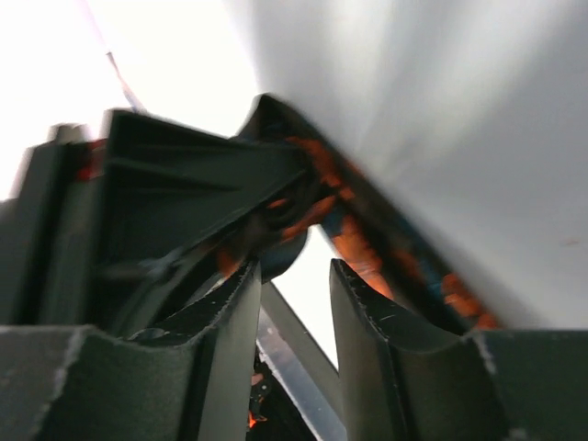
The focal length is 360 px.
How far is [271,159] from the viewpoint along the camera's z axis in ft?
0.517

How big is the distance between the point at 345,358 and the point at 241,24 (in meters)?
0.156

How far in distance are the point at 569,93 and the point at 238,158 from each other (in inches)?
4.52

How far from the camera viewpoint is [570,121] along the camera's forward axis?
0.238 ft

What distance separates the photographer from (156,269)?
112 mm

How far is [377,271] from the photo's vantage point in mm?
154

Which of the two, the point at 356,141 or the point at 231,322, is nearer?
the point at 231,322

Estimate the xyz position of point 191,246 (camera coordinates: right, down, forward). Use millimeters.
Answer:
(-36, 11, 123)

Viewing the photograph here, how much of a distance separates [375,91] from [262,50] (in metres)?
0.074

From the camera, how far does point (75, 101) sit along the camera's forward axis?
67.1 cm

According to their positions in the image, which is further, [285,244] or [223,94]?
[223,94]

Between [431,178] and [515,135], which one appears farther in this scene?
[431,178]

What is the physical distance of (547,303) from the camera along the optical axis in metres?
0.098

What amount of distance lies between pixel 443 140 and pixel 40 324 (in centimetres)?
12.2

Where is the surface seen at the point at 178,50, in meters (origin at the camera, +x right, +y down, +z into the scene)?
(-0.092, -0.128, 0.280)

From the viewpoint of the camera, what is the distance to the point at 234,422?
91 millimetres

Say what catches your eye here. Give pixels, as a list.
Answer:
- tie (367,248)

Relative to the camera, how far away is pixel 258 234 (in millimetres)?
146
